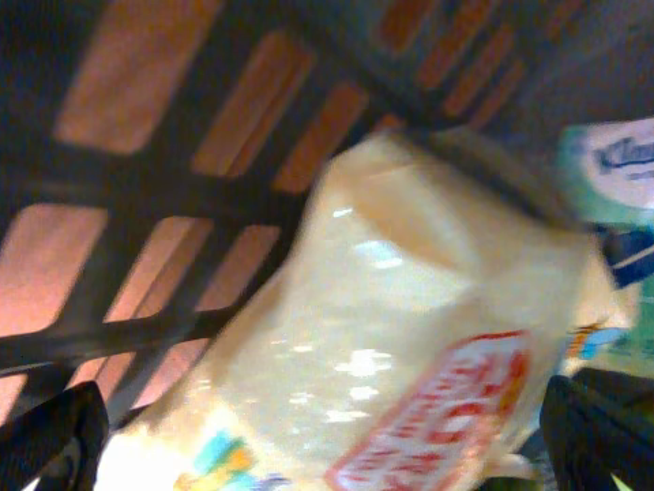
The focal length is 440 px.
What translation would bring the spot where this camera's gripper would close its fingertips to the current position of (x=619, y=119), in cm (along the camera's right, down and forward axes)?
(9.9, -7.6, 5.2)

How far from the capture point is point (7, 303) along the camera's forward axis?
0.236 ft

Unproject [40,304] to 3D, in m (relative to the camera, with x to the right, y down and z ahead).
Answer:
(-0.050, 0.010, 0.076)

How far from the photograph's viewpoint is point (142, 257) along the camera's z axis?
86mm

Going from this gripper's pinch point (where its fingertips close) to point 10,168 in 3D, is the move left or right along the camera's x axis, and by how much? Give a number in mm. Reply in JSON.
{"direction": "left", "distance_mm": 43}

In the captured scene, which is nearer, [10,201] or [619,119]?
[10,201]

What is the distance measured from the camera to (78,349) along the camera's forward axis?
0.289 feet

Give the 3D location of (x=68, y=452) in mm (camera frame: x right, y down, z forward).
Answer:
(-49, 39, 84)

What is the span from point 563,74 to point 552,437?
0.404ft

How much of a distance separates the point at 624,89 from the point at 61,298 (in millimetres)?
173

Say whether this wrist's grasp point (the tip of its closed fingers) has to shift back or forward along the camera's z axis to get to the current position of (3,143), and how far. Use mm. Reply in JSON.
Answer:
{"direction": "back", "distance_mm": 37}

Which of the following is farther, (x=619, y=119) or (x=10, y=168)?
(x=619, y=119)

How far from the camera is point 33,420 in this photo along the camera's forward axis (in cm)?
7.5

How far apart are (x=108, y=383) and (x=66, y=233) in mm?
45

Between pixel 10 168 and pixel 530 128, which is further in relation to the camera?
pixel 530 128

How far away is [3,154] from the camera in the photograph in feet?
0.195

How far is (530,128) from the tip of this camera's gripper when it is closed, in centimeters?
12.2

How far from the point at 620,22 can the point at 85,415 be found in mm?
191

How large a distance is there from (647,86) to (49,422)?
0.187 m

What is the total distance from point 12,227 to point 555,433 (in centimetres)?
10.3

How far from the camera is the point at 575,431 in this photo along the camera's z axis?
0.081m

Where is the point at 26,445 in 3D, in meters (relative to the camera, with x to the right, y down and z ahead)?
(-0.049, 0.032, 0.071)

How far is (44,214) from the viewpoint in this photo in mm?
68

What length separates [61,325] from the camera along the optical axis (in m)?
0.082

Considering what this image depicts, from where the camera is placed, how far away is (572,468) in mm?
81
